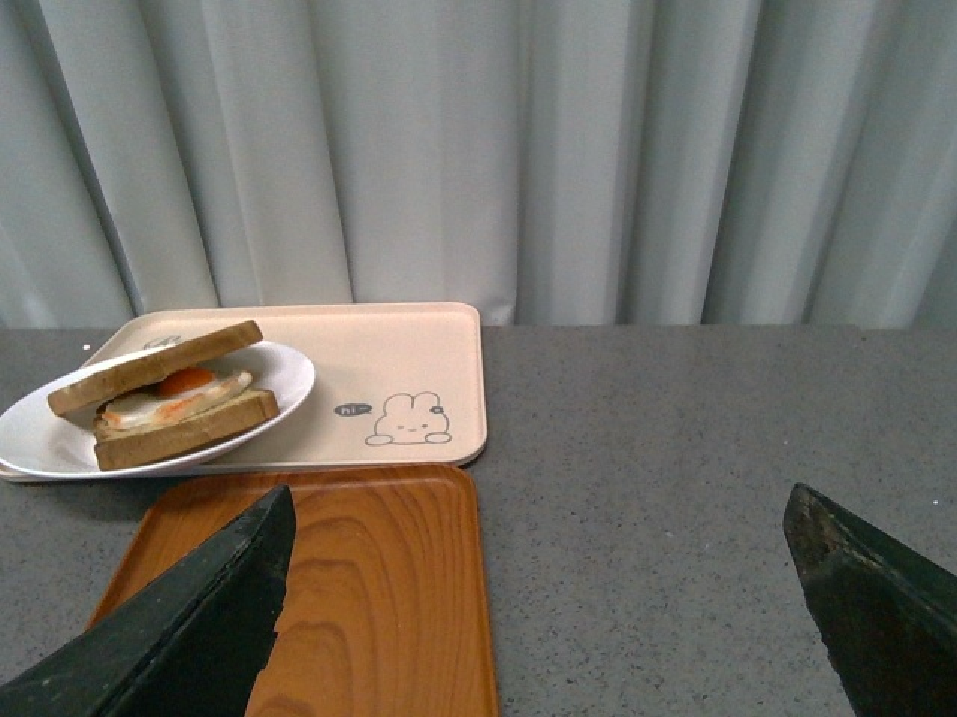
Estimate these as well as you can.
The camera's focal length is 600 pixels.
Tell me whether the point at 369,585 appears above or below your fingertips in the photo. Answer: In the photo, the point at 369,585 is below the fingertips.
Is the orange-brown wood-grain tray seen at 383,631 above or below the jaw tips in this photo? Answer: The orange-brown wood-grain tray seen at 383,631 appears below the jaw tips in the photo.
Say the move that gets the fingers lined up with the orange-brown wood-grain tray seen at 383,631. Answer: Approximately 2.4 inches left and 8.8 inches down.
